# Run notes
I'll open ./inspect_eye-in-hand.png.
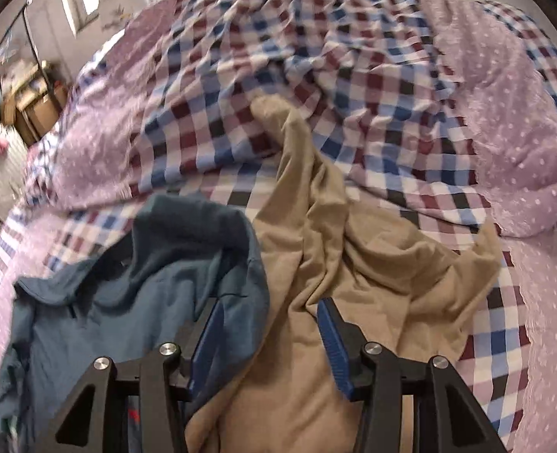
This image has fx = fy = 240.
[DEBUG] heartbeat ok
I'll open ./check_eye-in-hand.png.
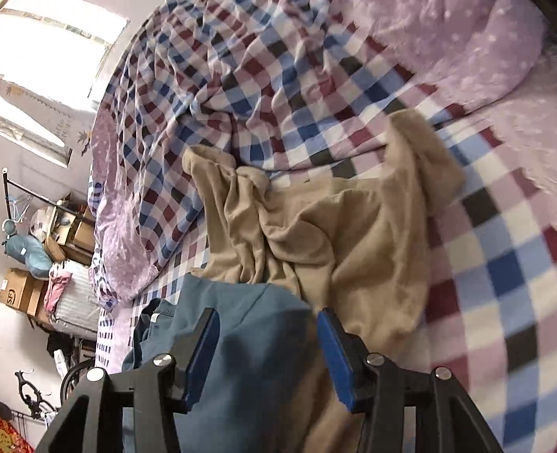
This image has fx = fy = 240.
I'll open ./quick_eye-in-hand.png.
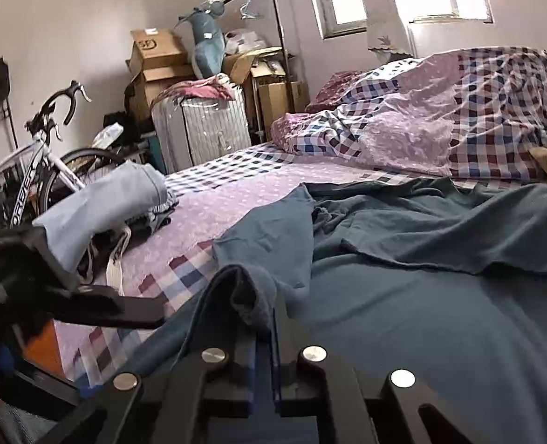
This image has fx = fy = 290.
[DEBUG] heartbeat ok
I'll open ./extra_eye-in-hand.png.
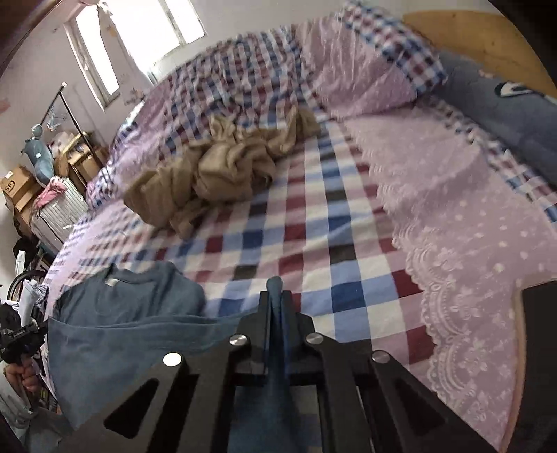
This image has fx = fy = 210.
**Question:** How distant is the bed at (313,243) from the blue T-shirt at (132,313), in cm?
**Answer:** 20.9

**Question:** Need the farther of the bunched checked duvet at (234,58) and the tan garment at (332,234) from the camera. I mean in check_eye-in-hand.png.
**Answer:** bunched checked duvet

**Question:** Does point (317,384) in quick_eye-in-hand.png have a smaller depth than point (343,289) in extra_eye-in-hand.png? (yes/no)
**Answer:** yes

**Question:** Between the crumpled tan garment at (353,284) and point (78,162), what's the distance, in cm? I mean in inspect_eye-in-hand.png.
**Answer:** 46.8

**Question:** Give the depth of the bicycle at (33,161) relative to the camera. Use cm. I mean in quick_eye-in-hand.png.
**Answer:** 97.1

